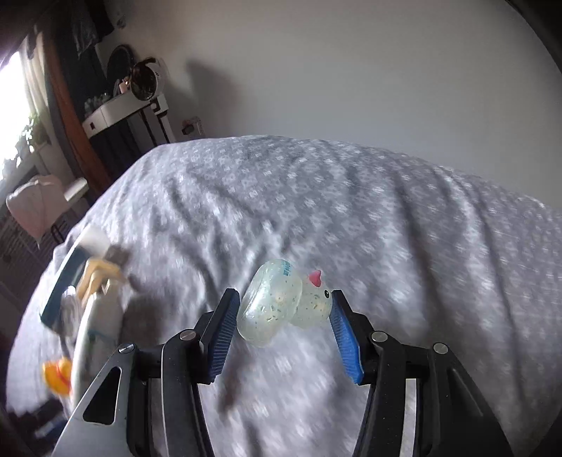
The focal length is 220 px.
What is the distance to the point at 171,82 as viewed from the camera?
0.885m

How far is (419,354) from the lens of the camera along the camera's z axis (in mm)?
64

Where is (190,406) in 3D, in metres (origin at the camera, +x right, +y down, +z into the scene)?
(-0.025, 0.047, 0.042)

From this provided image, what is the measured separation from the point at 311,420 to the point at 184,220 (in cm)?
23.1

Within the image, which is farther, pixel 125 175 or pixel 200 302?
pixel 125 175

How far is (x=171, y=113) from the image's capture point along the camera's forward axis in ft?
3.467

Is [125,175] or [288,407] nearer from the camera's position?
[288,407]

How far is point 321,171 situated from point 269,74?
0.774 meters

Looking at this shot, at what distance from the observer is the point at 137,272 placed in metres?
0.197

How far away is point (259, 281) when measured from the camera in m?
0.118

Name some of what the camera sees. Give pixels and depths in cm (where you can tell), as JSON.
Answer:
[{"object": "cloth", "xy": [386, 210], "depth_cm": 18.9}, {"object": "round mirror", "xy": [144, 81]}, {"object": "wall", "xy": [351, 70], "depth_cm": 58.7}, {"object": "translucent speckled chick toy", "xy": [281, 304], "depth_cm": 10.6}]

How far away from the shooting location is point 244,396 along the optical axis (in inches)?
4.54

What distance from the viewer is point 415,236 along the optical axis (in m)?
0.165

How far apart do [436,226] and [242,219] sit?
19.3 centimetres

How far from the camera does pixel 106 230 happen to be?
0.270 meters

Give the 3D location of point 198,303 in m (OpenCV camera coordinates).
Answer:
(-0.070, 0.055, 0.168)

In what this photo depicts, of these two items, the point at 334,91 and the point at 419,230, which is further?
the point at 334,91

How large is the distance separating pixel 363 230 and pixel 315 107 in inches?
30.86
